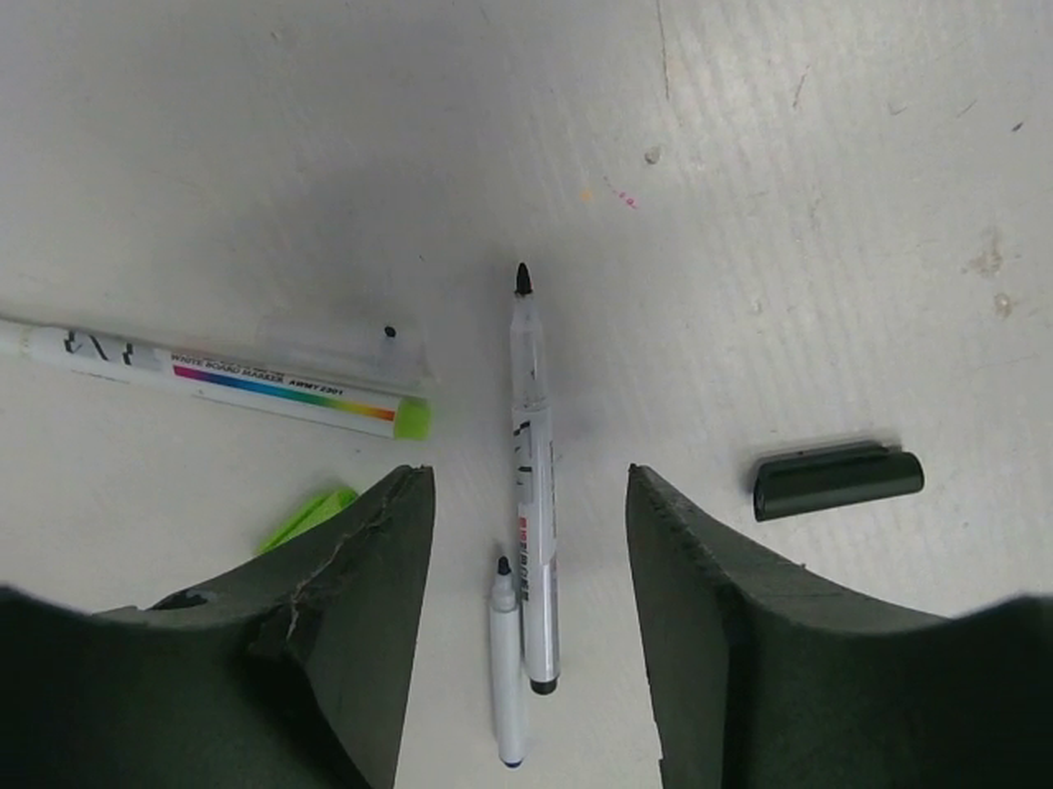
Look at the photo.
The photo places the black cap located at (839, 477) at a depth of 16.5 cm.
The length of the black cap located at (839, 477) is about 4.1 cm.
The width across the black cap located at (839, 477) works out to 1.6 cm.
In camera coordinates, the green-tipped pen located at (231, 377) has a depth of 16.1 cm.
